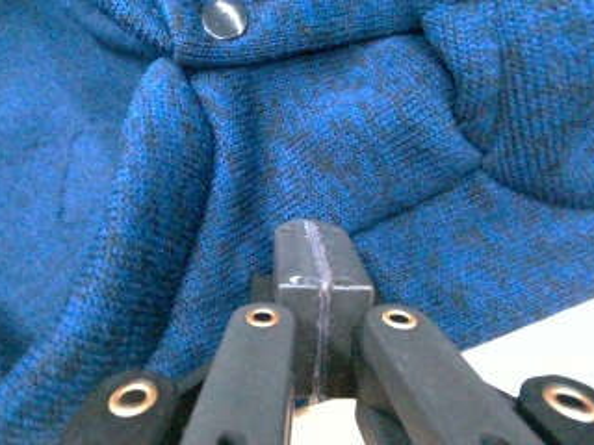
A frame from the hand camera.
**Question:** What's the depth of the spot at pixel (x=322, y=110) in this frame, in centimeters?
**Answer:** About 14.3 cm

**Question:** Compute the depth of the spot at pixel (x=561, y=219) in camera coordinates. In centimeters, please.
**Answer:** About 13.5 cm

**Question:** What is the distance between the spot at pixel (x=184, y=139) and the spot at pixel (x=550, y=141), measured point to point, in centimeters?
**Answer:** About 11.9 cm

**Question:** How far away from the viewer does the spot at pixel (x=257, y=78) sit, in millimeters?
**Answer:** About 147 mm

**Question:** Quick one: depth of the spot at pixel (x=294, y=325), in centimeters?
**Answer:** About 6.9 cm

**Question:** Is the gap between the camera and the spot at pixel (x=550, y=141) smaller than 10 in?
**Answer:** Yes

